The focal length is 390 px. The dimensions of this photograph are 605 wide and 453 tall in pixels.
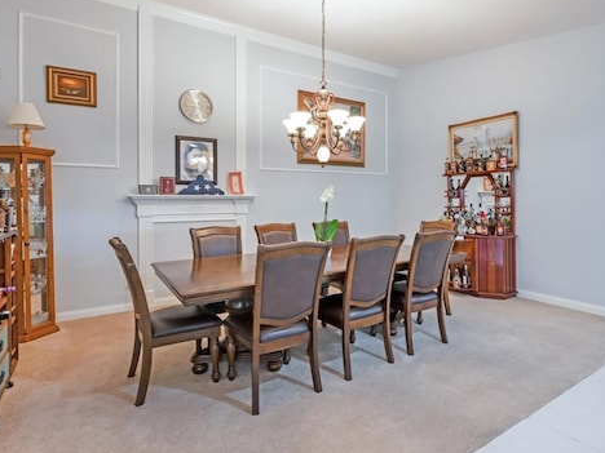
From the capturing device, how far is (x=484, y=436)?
6.98 feet

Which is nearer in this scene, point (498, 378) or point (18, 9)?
point (498, 378)

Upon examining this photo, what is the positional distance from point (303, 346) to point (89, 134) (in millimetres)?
2863

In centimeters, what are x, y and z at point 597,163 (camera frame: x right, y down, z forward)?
(322, -70, 426)

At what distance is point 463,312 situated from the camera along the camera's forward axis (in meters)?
4.25

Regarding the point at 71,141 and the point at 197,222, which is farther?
the point at 197,222

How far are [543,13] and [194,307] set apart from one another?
4468 mm

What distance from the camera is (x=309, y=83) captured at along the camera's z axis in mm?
5234

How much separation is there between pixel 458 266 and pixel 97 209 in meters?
4.30

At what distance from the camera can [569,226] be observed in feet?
14.9

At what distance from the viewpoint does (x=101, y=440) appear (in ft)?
6.77

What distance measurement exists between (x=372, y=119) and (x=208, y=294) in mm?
4599

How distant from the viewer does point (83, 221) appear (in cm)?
381

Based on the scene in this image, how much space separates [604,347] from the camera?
334 cm

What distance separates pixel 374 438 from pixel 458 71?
16.5ft

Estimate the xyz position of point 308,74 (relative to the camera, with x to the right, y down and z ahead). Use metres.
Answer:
(0.08, -2.08, 5.21)

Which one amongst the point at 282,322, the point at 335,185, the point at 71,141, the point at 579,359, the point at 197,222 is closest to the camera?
the point at 282,322

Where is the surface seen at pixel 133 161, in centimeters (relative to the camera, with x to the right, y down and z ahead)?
(-176, -68, 405)

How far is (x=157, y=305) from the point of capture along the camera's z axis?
432 centimetres

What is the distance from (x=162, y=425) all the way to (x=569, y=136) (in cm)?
490

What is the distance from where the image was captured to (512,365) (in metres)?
2.97

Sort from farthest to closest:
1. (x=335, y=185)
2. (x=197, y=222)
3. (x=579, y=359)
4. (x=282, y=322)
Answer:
(x=335, y=185)
(x=197, y=222)
(x=579, y=359)
(x=282, y=322)

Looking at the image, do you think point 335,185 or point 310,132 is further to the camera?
point 335,185
